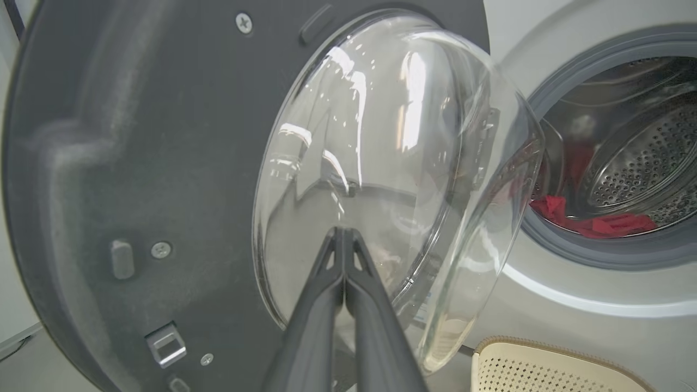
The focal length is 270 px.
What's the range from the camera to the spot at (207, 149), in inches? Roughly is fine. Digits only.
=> 4
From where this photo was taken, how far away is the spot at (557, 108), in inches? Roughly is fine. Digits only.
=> 14
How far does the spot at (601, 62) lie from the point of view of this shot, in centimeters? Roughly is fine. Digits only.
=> 31
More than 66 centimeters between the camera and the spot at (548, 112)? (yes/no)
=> no
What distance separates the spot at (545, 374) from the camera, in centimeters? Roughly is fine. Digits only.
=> 47
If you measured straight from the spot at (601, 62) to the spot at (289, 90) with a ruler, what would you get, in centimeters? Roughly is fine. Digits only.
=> 41
